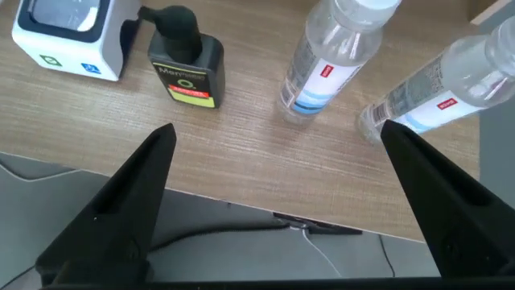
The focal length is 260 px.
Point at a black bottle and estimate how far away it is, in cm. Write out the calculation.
Position in the image: (185, 51)
Edge pixels: (152, 63), (222, 48)
Span in pixels = √((222 - 152)² + (63 - 48)²) = 72 px
Physical span ≈ 6.5 cm
Depth = focal length · physical span / span in pixels = 260 · 6.5 / 72 = 23.5 cm
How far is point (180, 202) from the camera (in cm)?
103.7
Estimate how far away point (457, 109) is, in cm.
20.6
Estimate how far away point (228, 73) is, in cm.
34.8
